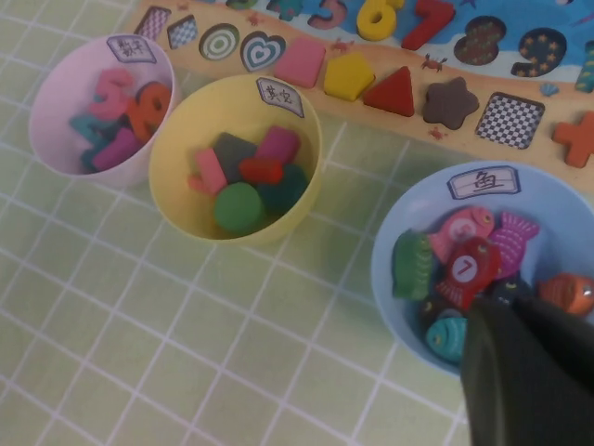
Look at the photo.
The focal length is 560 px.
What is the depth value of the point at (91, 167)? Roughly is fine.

Roughly 44 cm.

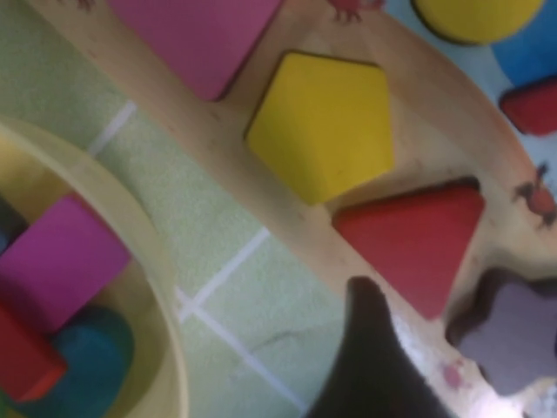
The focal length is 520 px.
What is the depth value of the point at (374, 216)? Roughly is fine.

Roughly 13 cm.

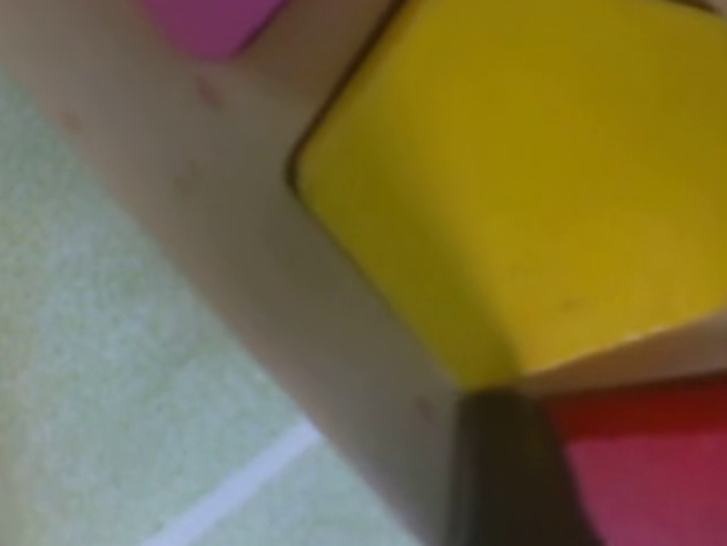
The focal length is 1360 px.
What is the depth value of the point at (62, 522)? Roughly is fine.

Roughly 12 cm.

